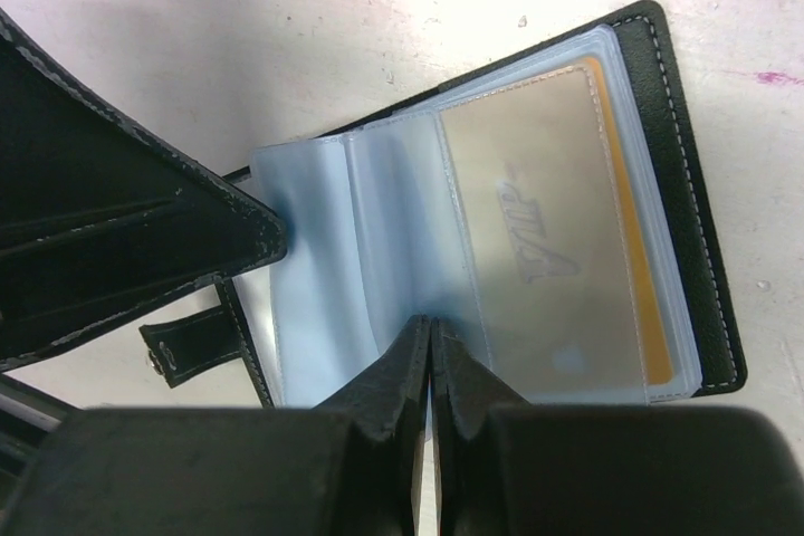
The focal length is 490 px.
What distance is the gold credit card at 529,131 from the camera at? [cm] 12.6cm
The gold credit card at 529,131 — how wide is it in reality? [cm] 4.1cm
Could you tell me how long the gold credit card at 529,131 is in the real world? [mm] 85mm
